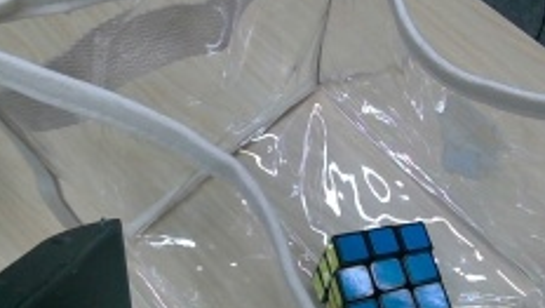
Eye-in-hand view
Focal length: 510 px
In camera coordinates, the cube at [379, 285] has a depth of 25.9 cm.
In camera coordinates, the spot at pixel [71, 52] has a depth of 19.5 cm.
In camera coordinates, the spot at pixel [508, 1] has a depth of 127.5 cm.
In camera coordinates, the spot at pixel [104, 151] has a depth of 37.5 cm.
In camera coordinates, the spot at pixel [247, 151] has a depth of 37.1 cm.
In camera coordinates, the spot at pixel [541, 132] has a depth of 37.1 cm.
